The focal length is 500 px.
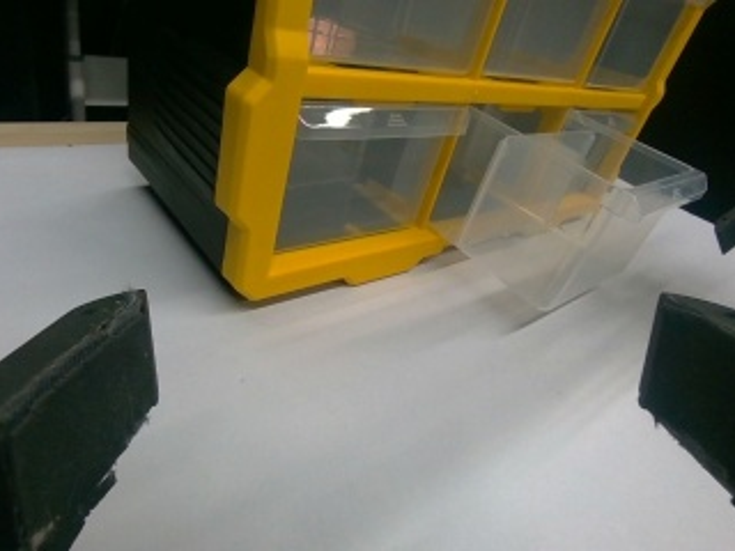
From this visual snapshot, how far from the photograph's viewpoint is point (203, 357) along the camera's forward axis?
0.727 ft

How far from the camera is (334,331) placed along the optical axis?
25.9 centimetres

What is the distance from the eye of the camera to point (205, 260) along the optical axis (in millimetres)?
278

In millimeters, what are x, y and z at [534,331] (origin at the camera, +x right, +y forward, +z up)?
(101, 306, -34)

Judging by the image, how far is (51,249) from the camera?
253mm

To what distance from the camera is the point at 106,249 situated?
264mm

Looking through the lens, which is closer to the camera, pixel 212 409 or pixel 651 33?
pixel 212 409

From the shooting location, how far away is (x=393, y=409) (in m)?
0.226

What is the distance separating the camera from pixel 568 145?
1.093 ft

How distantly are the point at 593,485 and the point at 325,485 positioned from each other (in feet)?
0.397

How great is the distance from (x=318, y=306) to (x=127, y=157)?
0.633 feet

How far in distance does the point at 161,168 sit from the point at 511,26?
0.687 feet

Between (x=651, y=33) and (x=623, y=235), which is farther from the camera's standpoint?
(x=651, y=33)

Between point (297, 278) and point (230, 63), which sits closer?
point (230, 63)

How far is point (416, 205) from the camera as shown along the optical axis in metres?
0.311

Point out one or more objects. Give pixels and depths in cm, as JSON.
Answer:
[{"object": "pulled-out drawer", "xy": [582, 219], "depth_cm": 25.6}, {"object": "organiser", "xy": [327, 150], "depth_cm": 24.4}]

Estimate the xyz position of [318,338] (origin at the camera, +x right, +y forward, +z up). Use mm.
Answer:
(-25, 251, -32)

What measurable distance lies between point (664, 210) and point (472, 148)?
0.106 m
